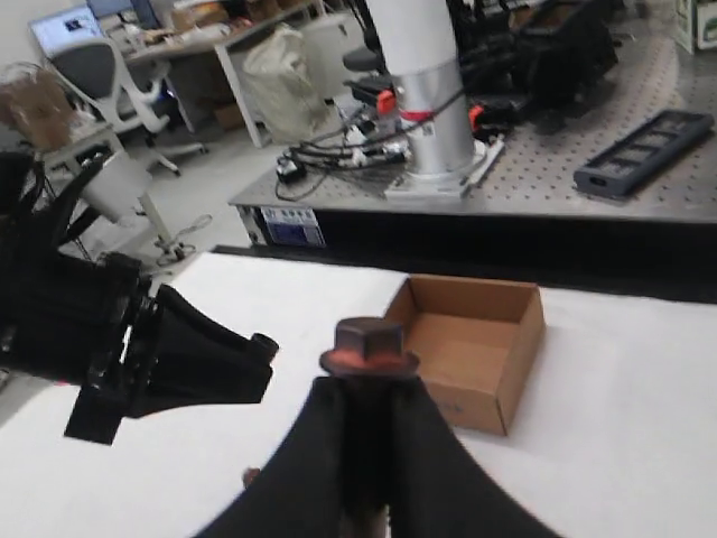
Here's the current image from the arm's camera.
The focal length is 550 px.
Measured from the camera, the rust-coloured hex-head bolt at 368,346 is 10.2 centimeters away.
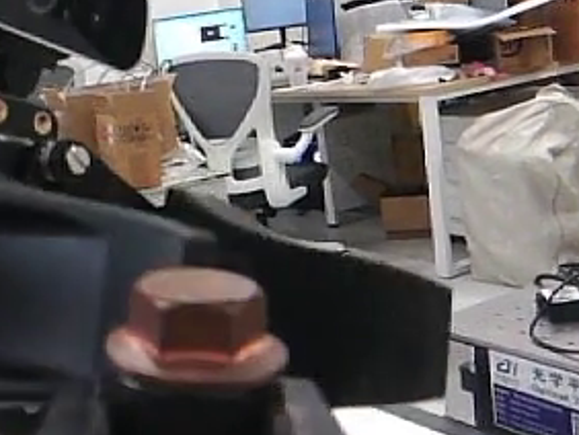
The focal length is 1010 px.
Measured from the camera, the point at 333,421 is 10.6 centimeters away.
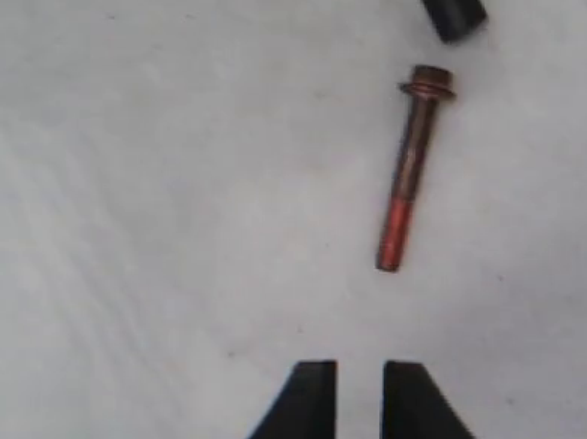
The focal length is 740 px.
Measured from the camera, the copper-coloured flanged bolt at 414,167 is 27.0 centimeters away.
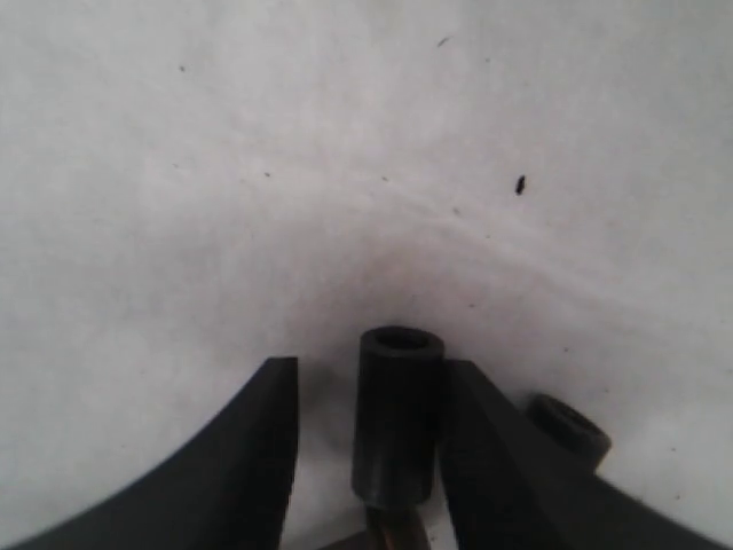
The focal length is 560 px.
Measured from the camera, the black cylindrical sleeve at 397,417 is 11.2 centimeters away.
